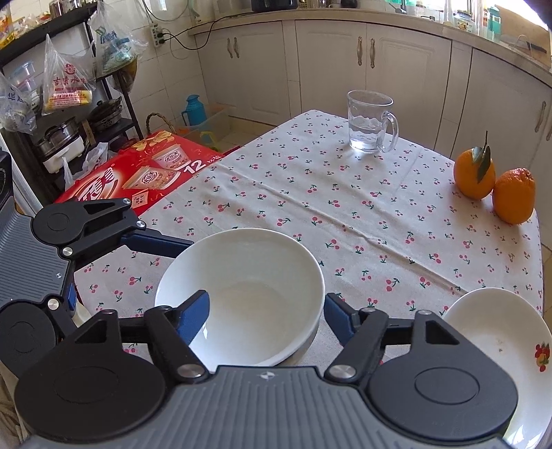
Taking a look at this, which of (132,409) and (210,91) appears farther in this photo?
(210,91)

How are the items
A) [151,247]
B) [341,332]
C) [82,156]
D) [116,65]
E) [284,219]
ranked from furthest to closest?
[82,156] → [116,65] → [284,219] → [151,247] → [341,332]

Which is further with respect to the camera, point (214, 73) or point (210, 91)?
point (210, 91)

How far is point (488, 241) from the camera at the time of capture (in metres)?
0.263

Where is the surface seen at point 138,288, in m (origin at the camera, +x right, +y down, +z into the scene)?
(-0.152, 0.061, 0.275)

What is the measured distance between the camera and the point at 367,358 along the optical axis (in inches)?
2.38

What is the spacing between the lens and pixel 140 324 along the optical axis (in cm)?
8.6

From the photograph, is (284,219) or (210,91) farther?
(210,91)

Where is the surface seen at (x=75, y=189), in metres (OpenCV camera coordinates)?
(-0.485, -0.120, 0.512)

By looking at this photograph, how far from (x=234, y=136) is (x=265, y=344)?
1770mm

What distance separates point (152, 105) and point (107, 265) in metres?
1.591

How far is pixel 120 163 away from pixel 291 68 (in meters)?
1.063

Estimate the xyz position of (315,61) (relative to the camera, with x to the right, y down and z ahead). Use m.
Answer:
(0.242, -0.871, 1.046)

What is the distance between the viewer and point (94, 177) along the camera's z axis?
0.531 m

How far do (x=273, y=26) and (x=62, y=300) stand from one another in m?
1.469

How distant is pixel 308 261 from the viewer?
0.152 meters

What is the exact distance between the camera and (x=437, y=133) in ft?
2.875

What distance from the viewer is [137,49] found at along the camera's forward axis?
2.707 ft

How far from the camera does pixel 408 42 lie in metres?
0.691

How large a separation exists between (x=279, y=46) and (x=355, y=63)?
0.441m

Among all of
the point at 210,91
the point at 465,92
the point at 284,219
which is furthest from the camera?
the point at 210,91

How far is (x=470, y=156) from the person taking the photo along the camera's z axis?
285mm

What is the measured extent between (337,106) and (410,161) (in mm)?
942
